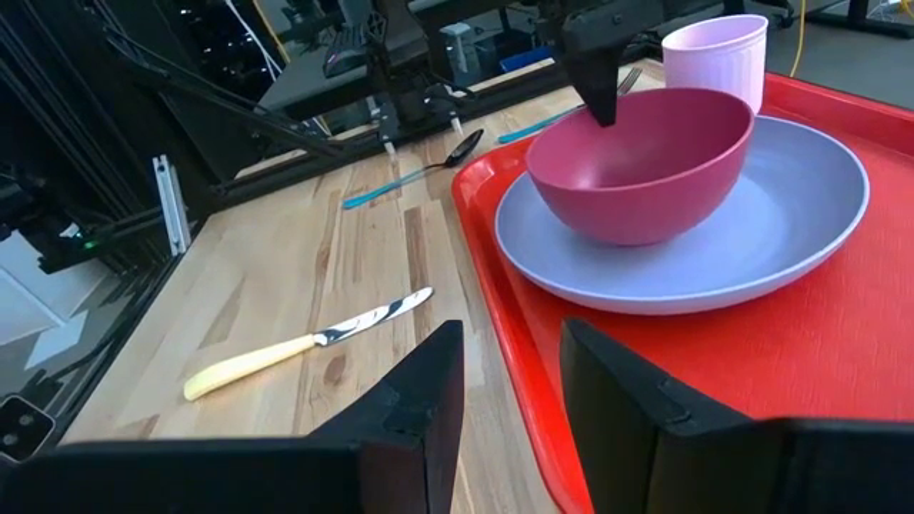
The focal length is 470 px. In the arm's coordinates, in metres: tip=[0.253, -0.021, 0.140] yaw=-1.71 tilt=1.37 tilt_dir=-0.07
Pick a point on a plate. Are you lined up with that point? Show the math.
Plate: pixel (786, 220)
Going straight down, the gripper lands: below the image
Error right in the image ≈ 0.178 m
Error up in the image ≈ 0.206 m
Image right, in the arm's axes = (cos(yaw), sin(yaw)) = (cos(-1.71), sin(-1.71)) = (-0.139, -0.990)
Image up, in the arm's axes = (-sin(yaw), cos(yaw)) = (0.990, -0.139)
Move = error right · image right + error up · image up = 0.178 · (-0.139, -0.990) + 0.206 · (0.990, -0.139) = (0.179, -0.205) m
New position = tip + move = (0.253, -0.021) + (0.179, -0.205) = (0.432, -0.226) m
Length of the move = √(0.179² + (-0.205)²) = 0.272 m
Lined up (within 0.02 m)? 0.272 ≥ 0.02, so no
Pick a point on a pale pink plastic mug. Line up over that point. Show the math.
Pale pink plastic mug: pixel (716, 49)
Going straight down, the gripper lands: below the image
Error right in the image ≈ 0.197 m
Error up in the image ≈ 0.349 m
Image right, in the arm's axes = (cos(yaw), sin(yaw)) = (cos(-1.71), sin(-1.71)) = (-0.139, -0.990)
Image up, in the arm's axes = (-sin(yaw), cos(yaw)) = (0.990, -0.139)
Move = error right · image right + error up · image up = 0.197 · (-0.139, -0.990) + 0.349 · (0.990, -0.139) = (0.318, -0.244) m
New position = tip + move = (0.253, -0.021) + (0.318, -0.244) = (0.571, -0.265) m
Length of the move = √(0.318² + (-0.244)²) = 0.401 m
Lined up to begin with (within 0.02 m)? 0.401 ≥ 0.02, so no
